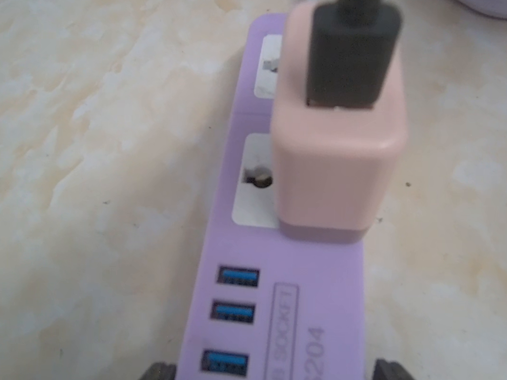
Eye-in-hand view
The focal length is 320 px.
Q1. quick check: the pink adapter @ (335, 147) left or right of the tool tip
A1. right

